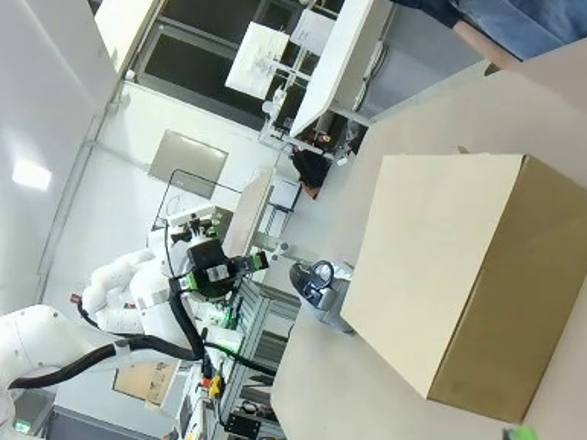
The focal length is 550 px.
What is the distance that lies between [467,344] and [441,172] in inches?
6.60

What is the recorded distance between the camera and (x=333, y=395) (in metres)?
0.75

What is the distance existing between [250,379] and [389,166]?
1.85m

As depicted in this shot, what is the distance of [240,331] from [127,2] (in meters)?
4.68

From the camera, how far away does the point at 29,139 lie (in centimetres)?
391.3

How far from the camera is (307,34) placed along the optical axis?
454.4cm

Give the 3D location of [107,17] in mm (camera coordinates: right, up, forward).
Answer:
(-2079, 2298, 5684)

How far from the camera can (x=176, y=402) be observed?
10.444 ft

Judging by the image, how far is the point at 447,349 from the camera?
36.2 centimetres

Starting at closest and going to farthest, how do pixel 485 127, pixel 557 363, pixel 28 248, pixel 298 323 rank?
1. pixel 557 363
2. pixel 485 127
3. pixel 298 323
4. pixel 28 248

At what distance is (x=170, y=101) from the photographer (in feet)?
19.59

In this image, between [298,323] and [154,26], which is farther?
[154,26]

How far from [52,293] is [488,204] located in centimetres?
599.5

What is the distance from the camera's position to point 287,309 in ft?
8.92

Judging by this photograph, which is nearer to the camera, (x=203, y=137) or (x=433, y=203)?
(x=433, y=203)

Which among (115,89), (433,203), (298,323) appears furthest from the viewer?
(115,89)

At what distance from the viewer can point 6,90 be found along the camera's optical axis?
10.427 feet

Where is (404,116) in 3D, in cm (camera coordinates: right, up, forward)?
(18.6, 17.8, 91.4)

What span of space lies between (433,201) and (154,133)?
5791mm

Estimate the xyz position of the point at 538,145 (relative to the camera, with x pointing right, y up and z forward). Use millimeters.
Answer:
(233, 76, 490)

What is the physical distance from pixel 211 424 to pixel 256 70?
325.0 centimetres

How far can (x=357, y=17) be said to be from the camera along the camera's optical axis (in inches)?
70.24
